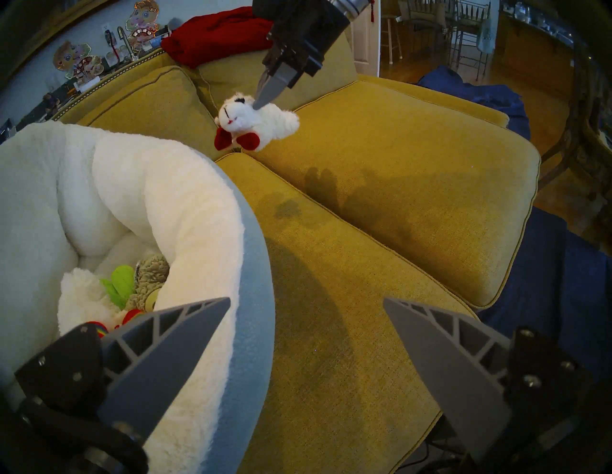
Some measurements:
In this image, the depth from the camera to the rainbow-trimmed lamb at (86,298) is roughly 18 cm.
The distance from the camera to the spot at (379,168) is 49 cm.
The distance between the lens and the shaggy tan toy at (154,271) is 24 cm.
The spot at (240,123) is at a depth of 31 cm.
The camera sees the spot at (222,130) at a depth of 32 cm.
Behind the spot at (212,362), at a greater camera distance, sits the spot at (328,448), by 10 cm.
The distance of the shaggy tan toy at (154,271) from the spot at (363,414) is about 29 cm.
